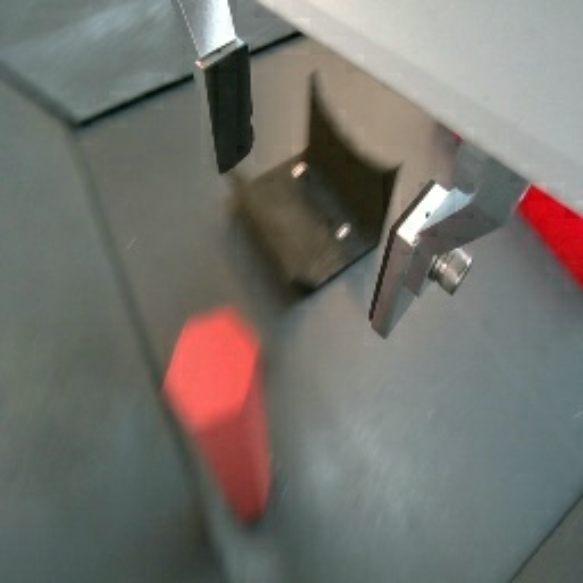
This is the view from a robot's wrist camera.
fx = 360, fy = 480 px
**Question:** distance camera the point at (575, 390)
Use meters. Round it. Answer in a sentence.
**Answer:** The camera is separated from the point at (575, 390) by 0.28 m.

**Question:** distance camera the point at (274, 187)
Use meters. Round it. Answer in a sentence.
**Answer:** The camera is separated from the point at (274, 187) by 0.37 m.

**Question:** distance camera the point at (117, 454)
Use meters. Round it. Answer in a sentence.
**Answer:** The camera is separated from the point at (117, 454) by 0.22 m.

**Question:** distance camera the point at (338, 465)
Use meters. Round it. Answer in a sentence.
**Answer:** The camera is separated from the point at (338, 465) by 0.26 m.

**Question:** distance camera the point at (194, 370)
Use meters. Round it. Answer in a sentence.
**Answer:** The camera is separated from the point at (194, 370) by 0.13 m.

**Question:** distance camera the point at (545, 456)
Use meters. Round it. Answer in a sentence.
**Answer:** The camera is separated from the point at (545, 456) by 0.26 m.

